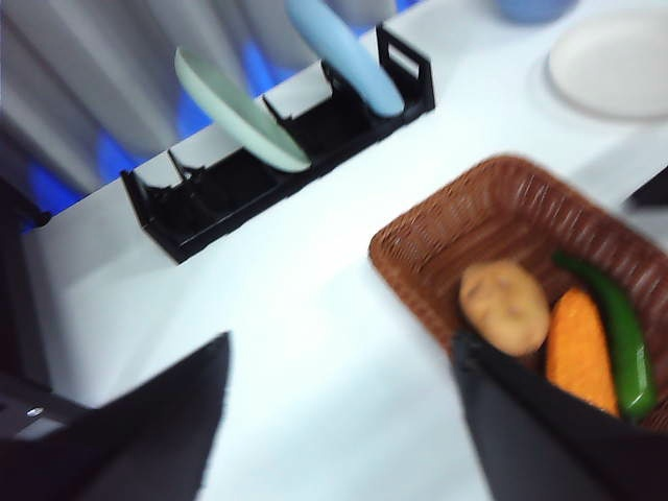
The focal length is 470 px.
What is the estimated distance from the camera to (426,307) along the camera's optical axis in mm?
427

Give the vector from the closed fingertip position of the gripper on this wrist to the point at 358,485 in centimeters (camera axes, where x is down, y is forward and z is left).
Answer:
(17.9, 28.6, -1.5)

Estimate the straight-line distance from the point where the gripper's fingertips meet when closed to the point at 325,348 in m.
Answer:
0.375

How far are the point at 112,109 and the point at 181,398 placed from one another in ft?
2.275

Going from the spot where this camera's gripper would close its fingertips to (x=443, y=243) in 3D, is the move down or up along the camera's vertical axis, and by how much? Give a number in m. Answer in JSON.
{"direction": "up", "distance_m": 0.035}

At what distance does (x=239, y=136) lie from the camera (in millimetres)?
511

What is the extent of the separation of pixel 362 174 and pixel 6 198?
0.485 m

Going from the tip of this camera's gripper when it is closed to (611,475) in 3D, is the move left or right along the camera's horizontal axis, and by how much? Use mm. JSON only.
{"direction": "right", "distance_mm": 38}

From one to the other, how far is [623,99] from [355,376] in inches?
18.52

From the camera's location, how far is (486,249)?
1.656 feet

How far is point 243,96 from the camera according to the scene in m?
0.618

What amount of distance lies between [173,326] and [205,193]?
0.587 ft

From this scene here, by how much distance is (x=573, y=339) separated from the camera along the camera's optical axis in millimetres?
386

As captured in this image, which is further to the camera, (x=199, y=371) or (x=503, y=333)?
(x=503, y=333)

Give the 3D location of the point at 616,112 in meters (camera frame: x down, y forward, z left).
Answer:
(-0.167, 0.572, -0.329)

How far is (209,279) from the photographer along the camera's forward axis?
591 mm

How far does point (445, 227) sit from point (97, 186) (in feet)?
1.793

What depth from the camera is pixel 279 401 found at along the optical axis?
479mm

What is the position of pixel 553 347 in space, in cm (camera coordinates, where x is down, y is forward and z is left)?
(7.8, 39.0, -17.3)

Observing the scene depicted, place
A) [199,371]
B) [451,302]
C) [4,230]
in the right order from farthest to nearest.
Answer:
[4,230] → [451,302] → [199,371]

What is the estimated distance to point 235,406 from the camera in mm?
488

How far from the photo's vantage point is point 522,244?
0.497 metres

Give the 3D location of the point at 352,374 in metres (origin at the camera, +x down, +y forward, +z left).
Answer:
(0.124, 0.476, -0.010)

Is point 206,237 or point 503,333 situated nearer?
point 503,333

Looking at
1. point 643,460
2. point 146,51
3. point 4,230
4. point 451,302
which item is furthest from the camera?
point 146,51

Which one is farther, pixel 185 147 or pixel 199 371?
pixel 185 147

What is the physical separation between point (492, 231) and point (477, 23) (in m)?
0.414
